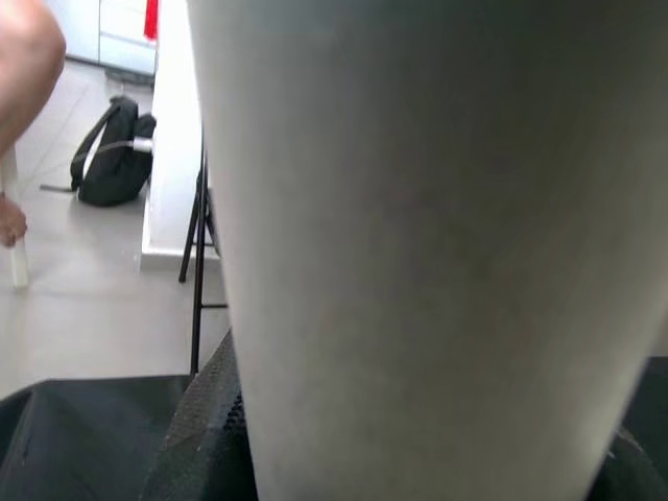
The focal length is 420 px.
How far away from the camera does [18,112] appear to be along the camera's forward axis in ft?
2.603

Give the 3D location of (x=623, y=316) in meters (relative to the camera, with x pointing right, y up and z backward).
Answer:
(0.036, -0.009, -0.052)

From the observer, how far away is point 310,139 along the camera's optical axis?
0.046 metres

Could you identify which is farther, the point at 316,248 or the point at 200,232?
the point at 200,232

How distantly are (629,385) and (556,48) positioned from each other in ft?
0.160

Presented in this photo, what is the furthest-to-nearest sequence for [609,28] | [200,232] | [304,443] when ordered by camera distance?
[200,232] > [304,443] > [609,28]

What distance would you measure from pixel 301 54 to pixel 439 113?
0.051ft

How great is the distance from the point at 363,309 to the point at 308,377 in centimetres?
1.4

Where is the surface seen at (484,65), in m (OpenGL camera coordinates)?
(0.014, 0.017, -0.040)

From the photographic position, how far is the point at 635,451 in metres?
0.064

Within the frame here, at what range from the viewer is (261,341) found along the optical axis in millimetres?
60

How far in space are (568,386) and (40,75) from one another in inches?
39.15

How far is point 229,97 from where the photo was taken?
0.049 m

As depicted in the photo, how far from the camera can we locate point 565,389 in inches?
2.13

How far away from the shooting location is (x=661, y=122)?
1.64 inches

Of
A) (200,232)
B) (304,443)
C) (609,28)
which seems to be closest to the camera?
(609,28)

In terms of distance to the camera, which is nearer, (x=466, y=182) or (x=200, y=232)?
(x=466, y=182)

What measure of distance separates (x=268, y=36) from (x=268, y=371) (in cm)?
4.3

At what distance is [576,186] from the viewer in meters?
0.043

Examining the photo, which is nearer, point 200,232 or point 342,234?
point 342,234

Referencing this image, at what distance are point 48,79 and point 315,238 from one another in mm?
983

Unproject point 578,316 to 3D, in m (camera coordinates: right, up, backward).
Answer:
(0.029, -0.008, -0.050)

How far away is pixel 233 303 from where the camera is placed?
0.207 ft
